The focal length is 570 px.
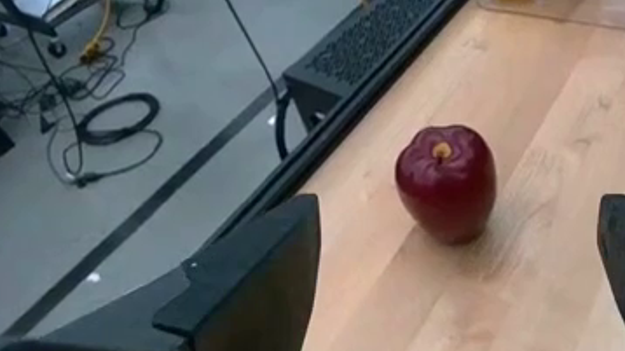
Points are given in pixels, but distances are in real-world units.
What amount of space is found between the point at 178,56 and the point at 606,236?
8.395 ft

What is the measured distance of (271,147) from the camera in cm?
191.3

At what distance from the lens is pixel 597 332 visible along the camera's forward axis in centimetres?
33.3

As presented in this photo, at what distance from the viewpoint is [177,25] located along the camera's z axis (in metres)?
2.735

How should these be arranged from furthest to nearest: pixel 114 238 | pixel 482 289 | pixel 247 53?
pixel 247 53 → pixel 114 238 → pixel 482 289

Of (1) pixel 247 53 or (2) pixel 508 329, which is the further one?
(1) pixel 247 53

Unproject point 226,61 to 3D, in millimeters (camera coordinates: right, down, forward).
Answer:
(-345, -469, 2385)

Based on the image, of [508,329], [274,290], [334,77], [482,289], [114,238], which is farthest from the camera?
[114,238]

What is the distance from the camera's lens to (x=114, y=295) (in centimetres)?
166.8

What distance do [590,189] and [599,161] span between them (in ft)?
0.101

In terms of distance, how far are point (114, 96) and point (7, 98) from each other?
0.531 metres

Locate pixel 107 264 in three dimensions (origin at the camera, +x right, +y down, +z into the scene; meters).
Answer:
(-0.575, 0.250, 1.764)

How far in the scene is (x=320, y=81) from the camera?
108.4cm

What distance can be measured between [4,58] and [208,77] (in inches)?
44.86

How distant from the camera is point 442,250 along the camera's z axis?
41.1 cm

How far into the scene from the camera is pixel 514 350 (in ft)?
1.131

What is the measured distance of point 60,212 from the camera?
2.002 metres

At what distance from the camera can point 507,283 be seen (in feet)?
1.235

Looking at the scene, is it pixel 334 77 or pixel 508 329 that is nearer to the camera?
pixel 508 329

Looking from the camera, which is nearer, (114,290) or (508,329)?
(508,329)

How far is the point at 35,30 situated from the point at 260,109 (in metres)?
1.404

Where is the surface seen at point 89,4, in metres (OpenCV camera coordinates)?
(-1.058, -0.833, 2.882)

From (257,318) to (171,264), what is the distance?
166.4 cm
